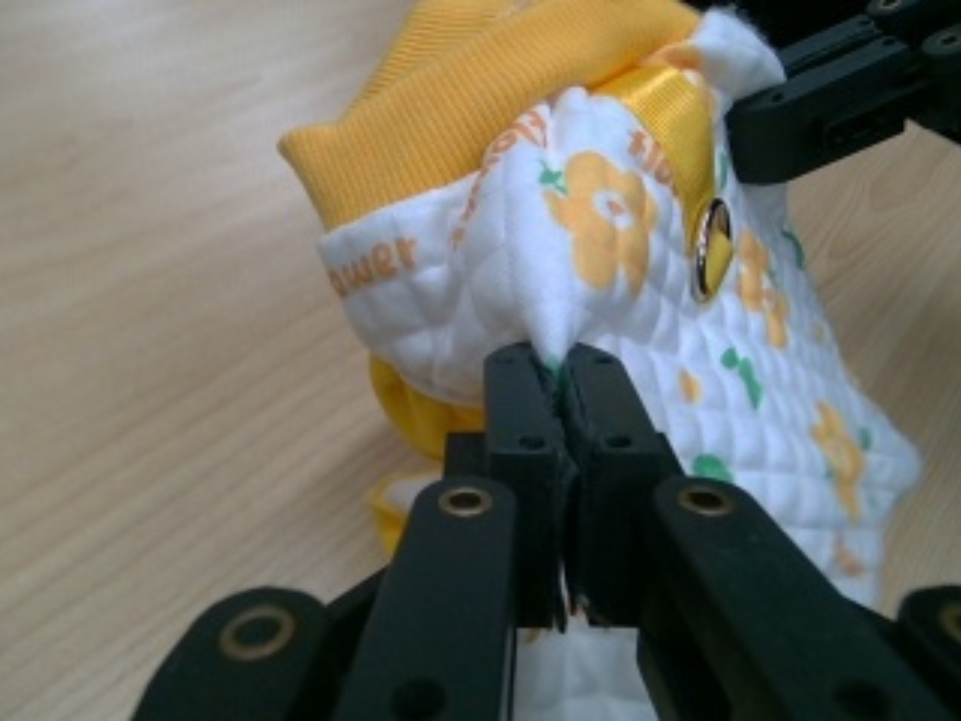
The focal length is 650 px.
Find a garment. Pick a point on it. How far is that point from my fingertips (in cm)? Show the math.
Where the fingertips would meet: at (536, 404), depth ≈ 11.4 cm
Garment: at (545, 217), depth ≈ 11.4 cm
Forward = object depth - fingertip depth = 11.4 - 11.4 = 0.0 cm
Right of the fingertips ≈ 0.2 cm
Down from the fingertips ≈ -3.3 cm
Total distance = √(forward² + right² + down²) = √(0.0² + 0.2² + (-3.3)²) = 3.3 cm
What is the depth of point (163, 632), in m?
0.177
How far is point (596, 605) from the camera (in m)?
0.081
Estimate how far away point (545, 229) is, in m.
0.113
